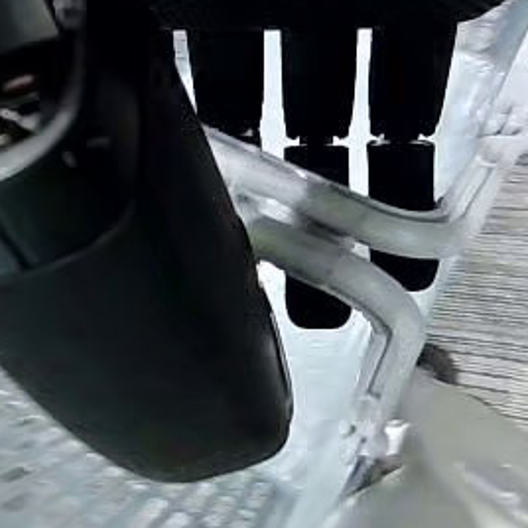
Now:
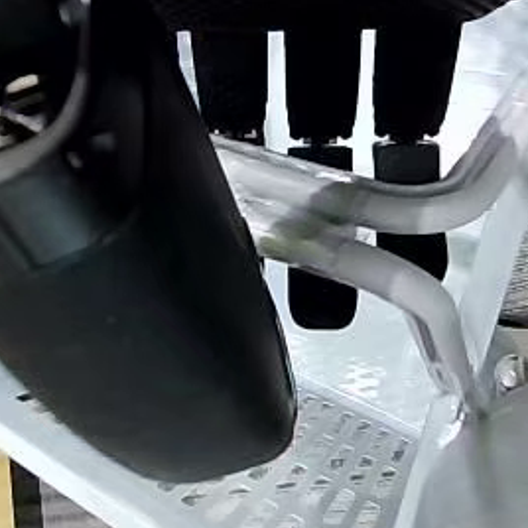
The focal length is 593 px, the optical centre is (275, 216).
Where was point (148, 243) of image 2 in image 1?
on the gripper
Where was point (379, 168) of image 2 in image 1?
on the gripper
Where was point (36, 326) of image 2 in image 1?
on the gripper
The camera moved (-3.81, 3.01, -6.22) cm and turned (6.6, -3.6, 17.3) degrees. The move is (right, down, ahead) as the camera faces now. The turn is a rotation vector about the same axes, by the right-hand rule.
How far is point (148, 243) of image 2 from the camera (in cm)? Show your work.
In image 1: it moves with the camera, so can't triangulate
Estimated depth ≈ 6.1 cm
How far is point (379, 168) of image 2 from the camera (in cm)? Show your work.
In image 1: it moves with the camera, so can't triangulate
Estimated depth ≈ 13.6 cm
